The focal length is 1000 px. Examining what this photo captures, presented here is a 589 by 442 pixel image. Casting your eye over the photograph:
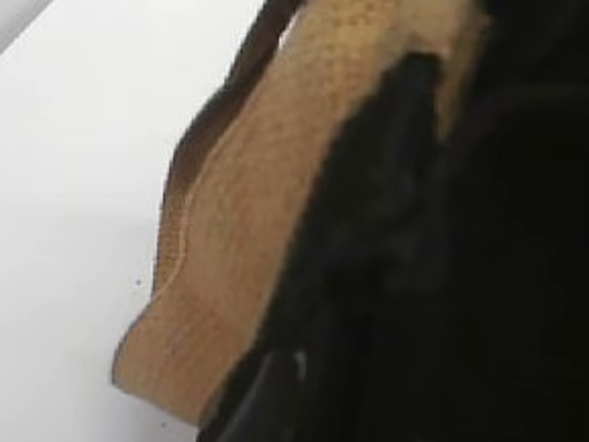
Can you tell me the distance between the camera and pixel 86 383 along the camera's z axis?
326 millimetres

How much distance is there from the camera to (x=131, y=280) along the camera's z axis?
364 mm

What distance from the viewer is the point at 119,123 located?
45.4cm

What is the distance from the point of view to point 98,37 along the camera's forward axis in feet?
1.72

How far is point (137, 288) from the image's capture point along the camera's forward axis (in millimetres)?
361

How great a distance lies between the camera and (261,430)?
0.314 feet

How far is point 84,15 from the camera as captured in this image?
0.55 metres

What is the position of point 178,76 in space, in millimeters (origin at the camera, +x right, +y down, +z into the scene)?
(-56, -70, 486)

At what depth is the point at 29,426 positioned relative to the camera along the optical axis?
12.31 inches

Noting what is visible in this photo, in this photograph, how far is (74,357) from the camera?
0.34m
